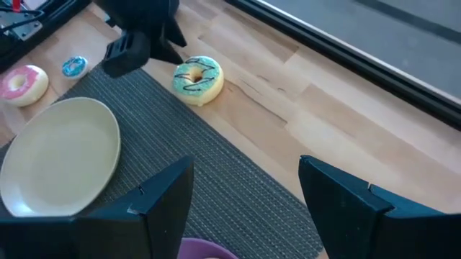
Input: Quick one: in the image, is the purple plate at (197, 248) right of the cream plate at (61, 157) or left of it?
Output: Right
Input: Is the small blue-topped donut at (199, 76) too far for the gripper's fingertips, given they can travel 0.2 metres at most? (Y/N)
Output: Y
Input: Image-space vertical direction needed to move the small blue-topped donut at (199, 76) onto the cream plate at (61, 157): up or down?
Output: Down
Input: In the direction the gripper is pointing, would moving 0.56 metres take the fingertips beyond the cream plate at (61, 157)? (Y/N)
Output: Y
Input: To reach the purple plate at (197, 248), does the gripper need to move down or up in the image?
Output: Down
